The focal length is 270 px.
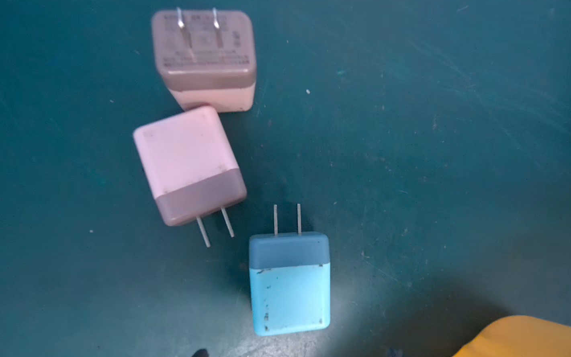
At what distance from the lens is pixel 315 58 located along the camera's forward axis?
0.163 metres

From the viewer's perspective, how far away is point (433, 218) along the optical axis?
166 millimetres

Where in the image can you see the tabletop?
(459, 104)

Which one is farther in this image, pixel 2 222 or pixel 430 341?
pixel 430 341

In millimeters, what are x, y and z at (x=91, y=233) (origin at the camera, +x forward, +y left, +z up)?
(142, 99, -27)

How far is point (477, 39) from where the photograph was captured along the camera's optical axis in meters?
0.178

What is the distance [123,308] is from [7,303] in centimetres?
5.3

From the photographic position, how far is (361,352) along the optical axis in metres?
0.154

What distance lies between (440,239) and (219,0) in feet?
0.613

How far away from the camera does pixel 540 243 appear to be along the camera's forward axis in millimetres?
174

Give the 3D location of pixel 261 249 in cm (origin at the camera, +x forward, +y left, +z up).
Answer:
(12.8, 1.1, -3.2)

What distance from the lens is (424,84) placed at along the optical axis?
6.72 inches

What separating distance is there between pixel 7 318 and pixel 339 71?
0.693 feet

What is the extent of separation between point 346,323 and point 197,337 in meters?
0.085

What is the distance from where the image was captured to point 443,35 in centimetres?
17.5

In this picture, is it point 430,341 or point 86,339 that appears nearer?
point 86,339

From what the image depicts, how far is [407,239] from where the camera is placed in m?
0.162
